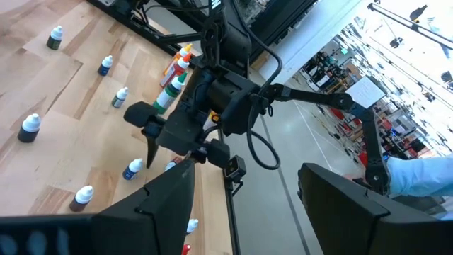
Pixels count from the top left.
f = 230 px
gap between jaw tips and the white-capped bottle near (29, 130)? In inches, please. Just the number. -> 12.7
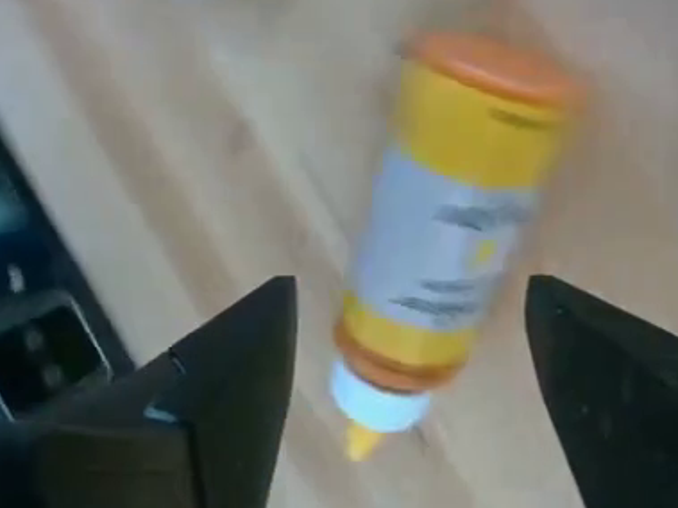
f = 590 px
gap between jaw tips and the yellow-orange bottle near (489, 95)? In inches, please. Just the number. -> 1.6
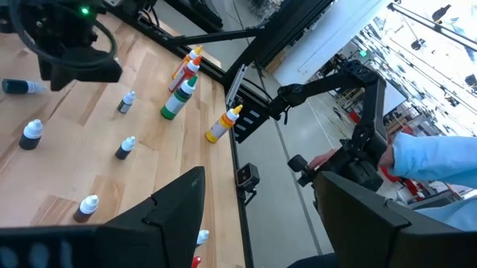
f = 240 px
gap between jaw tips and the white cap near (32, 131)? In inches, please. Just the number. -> 12.6
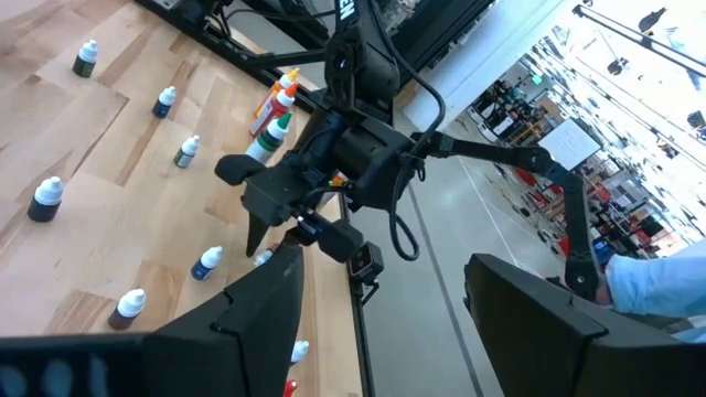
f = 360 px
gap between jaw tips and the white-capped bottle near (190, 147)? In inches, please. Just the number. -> 15.8
